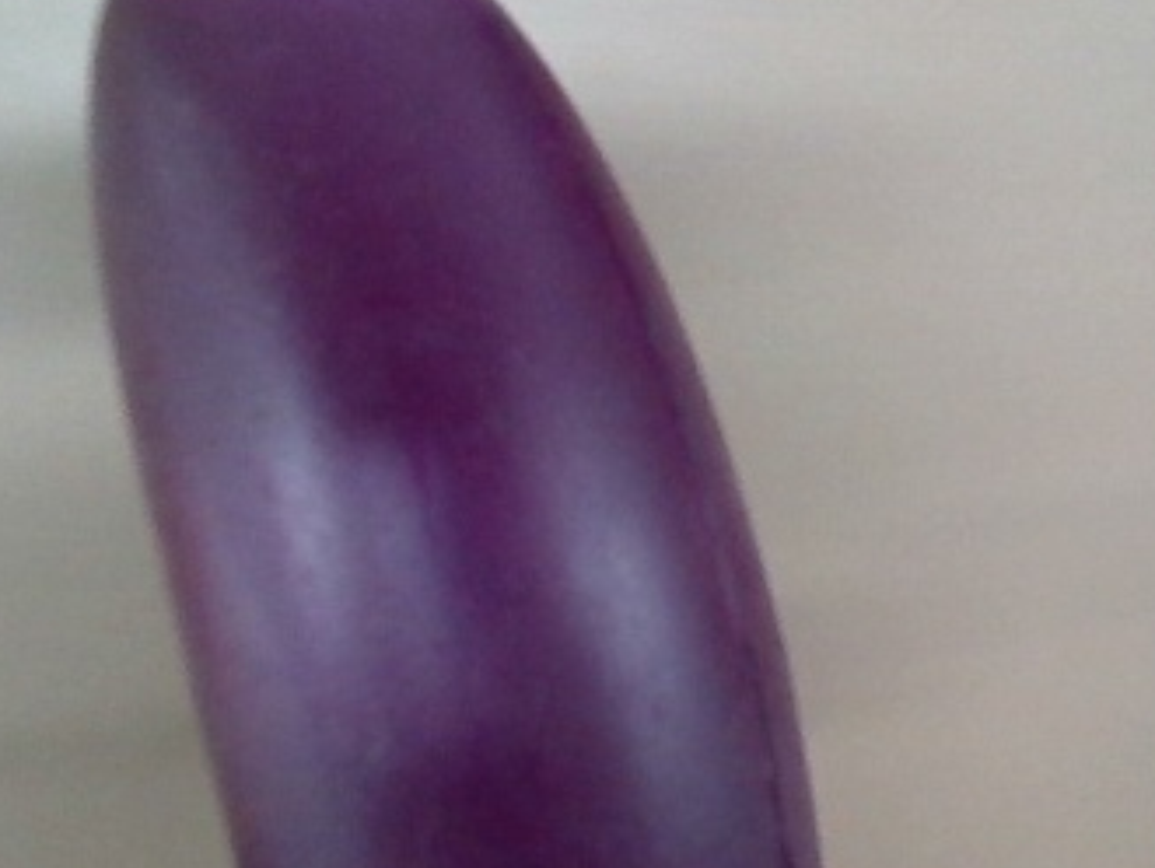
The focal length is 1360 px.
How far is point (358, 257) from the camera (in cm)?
8.5
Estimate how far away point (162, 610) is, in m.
0.241
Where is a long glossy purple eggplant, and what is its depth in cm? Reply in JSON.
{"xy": [488, 677], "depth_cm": 8.4}
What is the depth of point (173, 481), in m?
0.090
